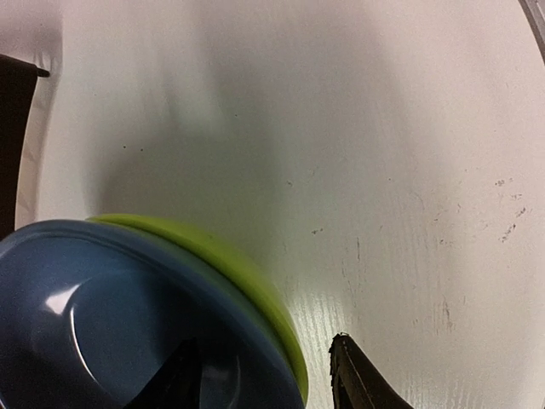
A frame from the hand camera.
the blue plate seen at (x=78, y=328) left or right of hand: left
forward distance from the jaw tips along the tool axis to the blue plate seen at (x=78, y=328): 0.3 inches
